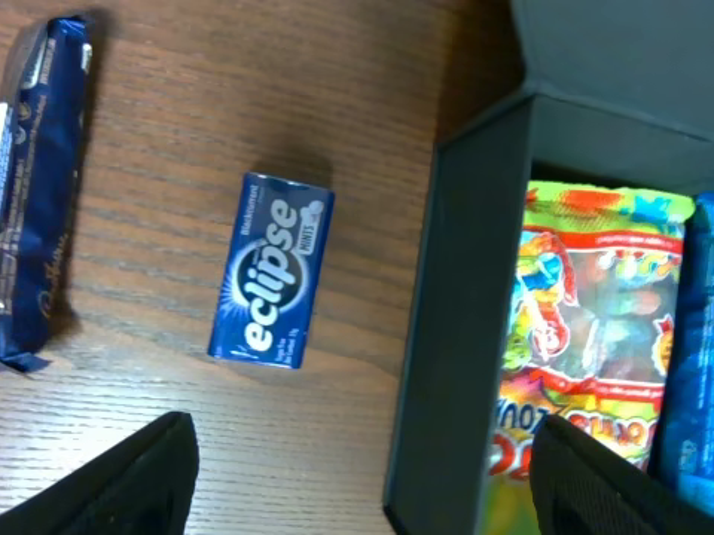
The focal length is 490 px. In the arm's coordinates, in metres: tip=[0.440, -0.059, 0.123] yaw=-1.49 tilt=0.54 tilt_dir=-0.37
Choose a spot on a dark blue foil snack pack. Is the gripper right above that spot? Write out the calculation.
Dark blue foil snack pack: at (21, 229)
Where the gripper would land: (291, 355)
Offset right in the image ≈ -0.098 m
Offset up in the image ≈ 0.048 m
Image right, in the arm's axes = (cos(yaw), sin(yaw)) = (cos(-1.49), sin(-1.49)) = (0.081, -0.997)
Image up, in the arm's axes = (-sin(yaw), cos(yaw)) = (0.997, 0.081)
Move = offset right × image right + offset up × image up = -0.098 × (0.081, -0.997) + 0.048 × (0.997, 0.081) = (0.040, 0.102) m
Goal = tip + move = (0.440, -0.059) + (0.040, 0.102) = (0.480, 0.043) m
Distance to move = √(0.040² + 0.102²) = 0.110 m
Lined up (within 0.02 m)? 0.110 ≥ 0.02, so no
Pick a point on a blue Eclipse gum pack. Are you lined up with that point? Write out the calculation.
Blue Eclipse gum pack: at (283, 220)
Where the gripper would land: (291, 355)
Offset right in the image ≈ -0.005 m
Offset up in the image ≈ 0.056 m
Image right, in the arm's axes = (cos(yaw), sin(yaw)) = (cos(-1.49), sin(-1.49)) = (0.081, -0.997)
Image up, in the arm's axes = (-sin(yaw), cos(yaw)) = (0.997, 0.081)
Move = offset right × image right + offset up × image up = -0.005 × (0.081, -0.997) + 0.056 × (0.997, 0.081) = (0.055, 0.010) m
Goal = tip + move = (0.440, -0.059) + (0.055, 0.010) = (0.495, -0.049) m
Distance to move = √(0.055² + 0.010²) = 0.056 m
Lined up (within 0.02 m)? 0.056 ≥ 0.02, so no
